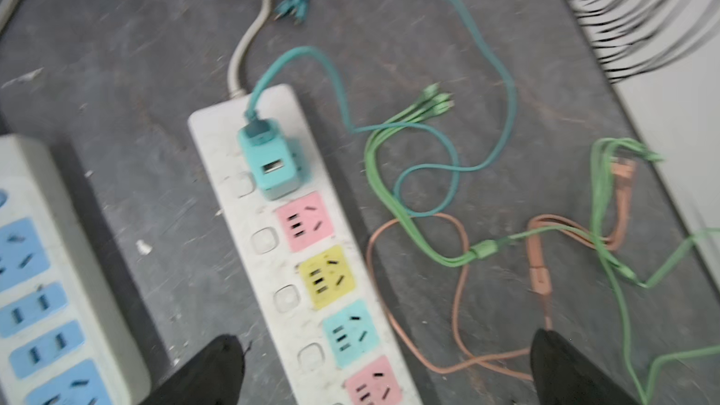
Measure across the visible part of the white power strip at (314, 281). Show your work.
Actual span: about 7.8 cm
Endpoints: (259, 304), (363, 262)
Span in pixels = sqrt((363 - 259)^2 + (304 - 262)^2) = 112 px
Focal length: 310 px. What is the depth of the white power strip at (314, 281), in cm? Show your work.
Depth = focal length * actual span / span in pixels = 310 * 7.8 / 112 = 21.6 cm
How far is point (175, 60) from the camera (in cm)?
26.0
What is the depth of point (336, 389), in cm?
22.0
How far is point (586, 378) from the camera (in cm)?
7.1
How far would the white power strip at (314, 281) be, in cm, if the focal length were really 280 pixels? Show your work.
Depth = focal length * actual span / span in pixels = 280 * 7.8 / 112 = 19.5 cm
